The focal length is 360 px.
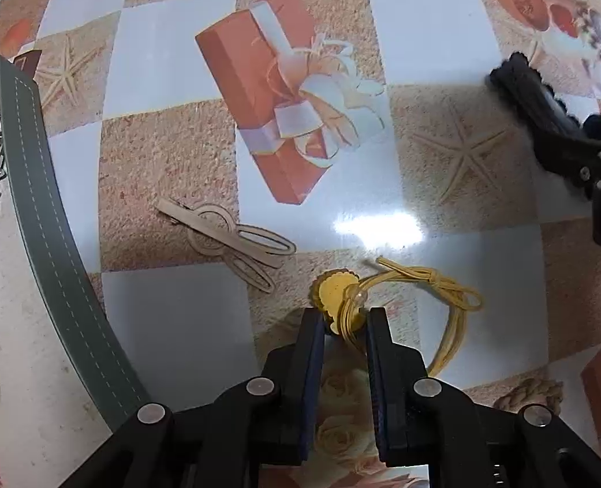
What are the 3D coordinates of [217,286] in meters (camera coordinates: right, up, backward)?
(-0.032, -0.016, -0.132)

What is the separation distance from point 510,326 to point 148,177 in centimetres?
16.3

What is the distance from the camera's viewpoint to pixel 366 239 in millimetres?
132

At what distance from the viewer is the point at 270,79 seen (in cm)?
13.6

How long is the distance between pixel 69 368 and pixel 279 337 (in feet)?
0.316

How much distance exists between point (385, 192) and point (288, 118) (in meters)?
0.049

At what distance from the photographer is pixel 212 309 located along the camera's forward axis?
0.131m

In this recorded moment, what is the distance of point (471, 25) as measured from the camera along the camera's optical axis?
0.137 m

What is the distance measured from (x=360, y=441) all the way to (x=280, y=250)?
84 mm

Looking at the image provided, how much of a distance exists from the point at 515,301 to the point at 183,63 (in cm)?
17.8

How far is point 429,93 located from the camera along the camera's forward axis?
0.442 feet

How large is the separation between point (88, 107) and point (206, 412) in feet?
0.463

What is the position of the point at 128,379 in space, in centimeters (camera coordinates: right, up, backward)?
(-6.9, -5.4, -12.3)

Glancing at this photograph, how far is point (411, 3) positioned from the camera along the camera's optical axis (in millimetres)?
137

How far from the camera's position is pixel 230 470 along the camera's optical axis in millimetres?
53

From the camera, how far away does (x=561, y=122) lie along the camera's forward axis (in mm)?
118

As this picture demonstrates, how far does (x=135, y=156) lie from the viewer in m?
0.135

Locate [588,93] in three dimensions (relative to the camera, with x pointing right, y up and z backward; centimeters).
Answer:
(15.5, 8.2, -13.4)
